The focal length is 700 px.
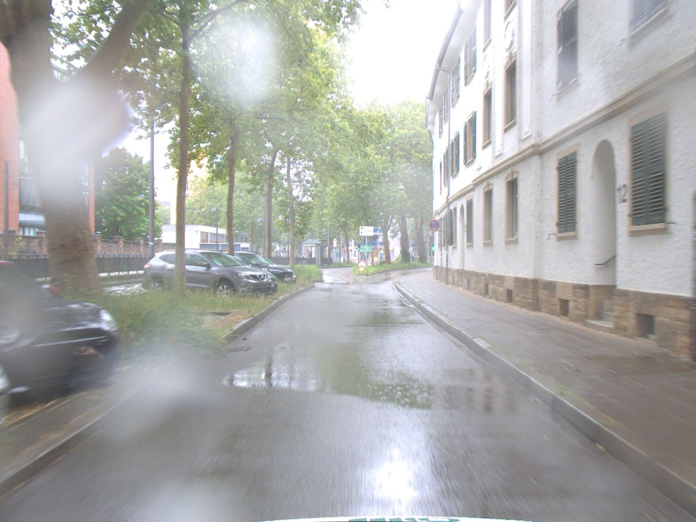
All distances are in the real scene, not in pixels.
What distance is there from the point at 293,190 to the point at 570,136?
33861 millimetres

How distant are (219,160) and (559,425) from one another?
26232 millimetres

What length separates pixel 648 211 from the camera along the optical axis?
10712 mm

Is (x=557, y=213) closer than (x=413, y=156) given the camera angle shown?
Yes

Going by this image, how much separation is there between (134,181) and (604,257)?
67.5 m

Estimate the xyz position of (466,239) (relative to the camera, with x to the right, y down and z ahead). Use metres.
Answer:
(4.66, -0.82, 27.39)

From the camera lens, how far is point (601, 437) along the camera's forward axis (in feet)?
19.8

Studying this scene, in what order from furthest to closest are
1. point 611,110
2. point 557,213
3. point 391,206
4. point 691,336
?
point 391,206
point 557,213
point 611,110
point 691,336

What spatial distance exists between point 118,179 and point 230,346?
2626 inches

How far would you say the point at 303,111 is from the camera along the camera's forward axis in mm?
28883

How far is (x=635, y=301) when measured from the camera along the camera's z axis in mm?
11099

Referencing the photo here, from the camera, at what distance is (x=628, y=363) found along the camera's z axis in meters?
11.5

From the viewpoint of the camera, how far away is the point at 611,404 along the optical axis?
6840mm

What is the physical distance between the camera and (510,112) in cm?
1946

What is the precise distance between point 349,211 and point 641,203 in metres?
61.9

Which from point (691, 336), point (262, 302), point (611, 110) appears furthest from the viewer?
point (262, 302)

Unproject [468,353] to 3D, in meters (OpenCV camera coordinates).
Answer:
(1.99, 1.45, 11.54)

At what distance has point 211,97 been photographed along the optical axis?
24.5 metres

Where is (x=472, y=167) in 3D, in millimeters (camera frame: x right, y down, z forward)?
(4645, -3343, 26094)

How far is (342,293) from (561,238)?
54.0m

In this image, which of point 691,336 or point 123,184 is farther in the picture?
point 123,184

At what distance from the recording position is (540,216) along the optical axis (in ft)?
54.5

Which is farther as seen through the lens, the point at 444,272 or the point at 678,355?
the point at 444,272
